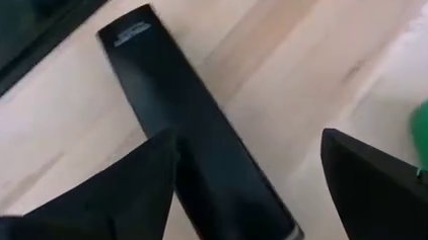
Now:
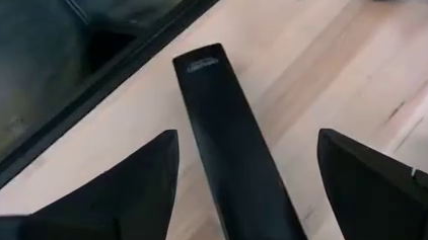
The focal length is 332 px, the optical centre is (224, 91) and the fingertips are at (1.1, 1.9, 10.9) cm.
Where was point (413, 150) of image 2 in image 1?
[373, 110]
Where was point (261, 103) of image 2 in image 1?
[205, 68]
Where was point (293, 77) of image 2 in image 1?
[241, 37]
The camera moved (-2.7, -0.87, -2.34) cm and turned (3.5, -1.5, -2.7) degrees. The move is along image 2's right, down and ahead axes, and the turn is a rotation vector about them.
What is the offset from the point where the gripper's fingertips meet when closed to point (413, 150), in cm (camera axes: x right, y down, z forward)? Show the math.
Same point in image 1: (373, 110)
Lens distortion: small
With the camera's turn undone = (373, 110) rotated by (-3.5, 1.5, 2.7) degrees = (383, 138)
Disparity in x = 383 − 413 = -30 px
Pixels from centre = 383 − 224 = 159 px
Depth = (focal length × move right − pixels from centre × move ahead) ÷ disparity = (332 × (-2.7) − 159 × (-2.34)) ÷ (-30) = (-896.4 − (-372.06)) ÷ (-30) = -524.34 ÷ (-30) = 17.5 cm
Right of the camera = (x − centre x) × depth ÷ focal length = (413 − 224) × 17.5 ÷ 332 = 10.0 cm
Down from the camera = (y − centre y) × depth ÷ focal length = (150 − 91) × 17.5 ÷ 332 = 3.1 cm
Offset = (right, down, depth) − fingertips = (10.0, 3.1, 17.5) − (1.1, 1.9, 10.9) = (8.9, 1.2, 6.6) cm
Between the fingers? no
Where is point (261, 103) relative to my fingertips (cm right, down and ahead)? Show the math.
Same point in image 1: (205, 68)
Lens distortion: small
With the camera's turn undone = (205, 68) rotated by (-3.5, 1.5, 2.7) degrees = (214, 88)
Disparity in x = 214 − 261 = -47 px
Pixels from centre = 214 − 224 = -10 px
Depth = (focal length × move right − pixels from centre × move ahead) ÷ disparity = (332 × (-2.7) − (-10) × (-2.34)) ÷ (-47) = (-896.4 − 23.4) ÷ (-47) = -919.8 ÷ (-47) = 19.6 cm
Right of the camera = (x − centre x) × depth ÷ focal length = (261 − 224) × 19.6 ÷ 332 = 2.2 cm
Down from the camera = (y − centre y) × depth ÷ focal length = (103 − 91) × 19.6 ÷ 332 = 0.7 cm
Offset = (right, down, depth) − fingertips = (2.2, 0.7, 19.6) − (1.1, 1.9, 10.9) = (1.1, -1.2, 8.7) cm
Between the fingers? no
